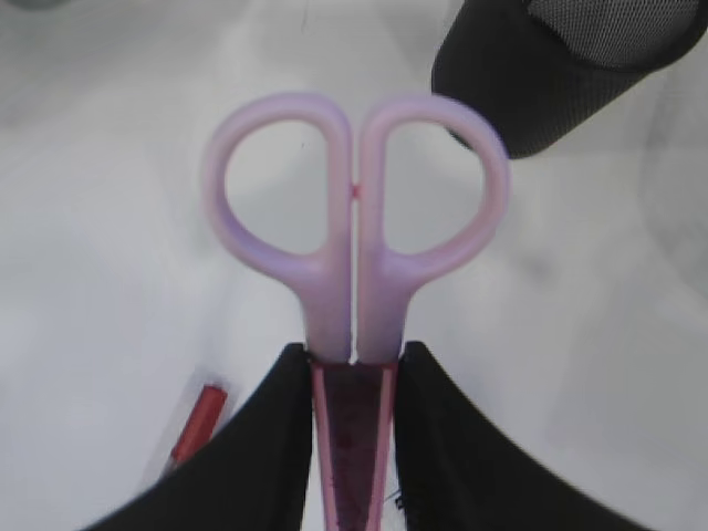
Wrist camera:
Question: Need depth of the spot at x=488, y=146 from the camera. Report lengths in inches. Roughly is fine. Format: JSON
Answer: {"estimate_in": 4}

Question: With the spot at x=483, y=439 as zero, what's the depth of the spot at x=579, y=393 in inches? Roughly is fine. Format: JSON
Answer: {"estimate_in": 8}

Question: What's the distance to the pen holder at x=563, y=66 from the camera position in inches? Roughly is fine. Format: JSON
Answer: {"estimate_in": 8}

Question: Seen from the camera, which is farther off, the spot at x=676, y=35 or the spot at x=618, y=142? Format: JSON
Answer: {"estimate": "spot at x=618, y=142"}

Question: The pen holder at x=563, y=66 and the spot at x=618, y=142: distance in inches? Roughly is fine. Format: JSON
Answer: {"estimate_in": 5}

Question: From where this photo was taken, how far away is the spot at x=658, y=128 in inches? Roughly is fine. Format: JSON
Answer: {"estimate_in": 12}

